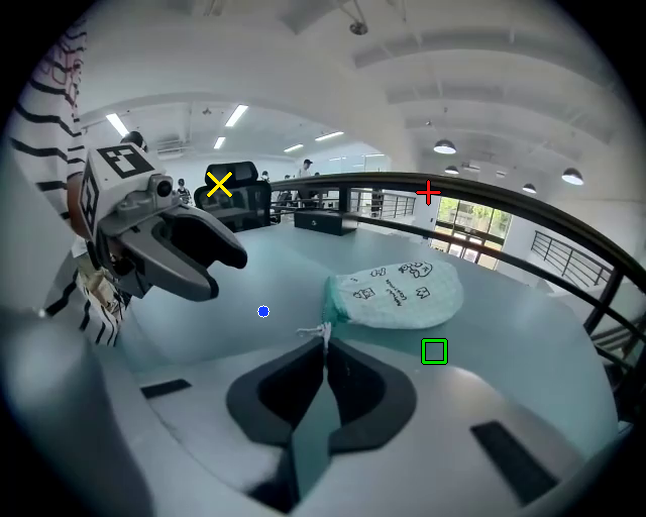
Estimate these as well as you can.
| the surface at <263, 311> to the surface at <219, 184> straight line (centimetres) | 103 |
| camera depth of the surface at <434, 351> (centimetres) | 15 |
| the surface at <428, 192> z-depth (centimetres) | 49 |
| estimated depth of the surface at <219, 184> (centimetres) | 82 |
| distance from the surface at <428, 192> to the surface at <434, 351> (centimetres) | 57 |
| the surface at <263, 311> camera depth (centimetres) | 23 |
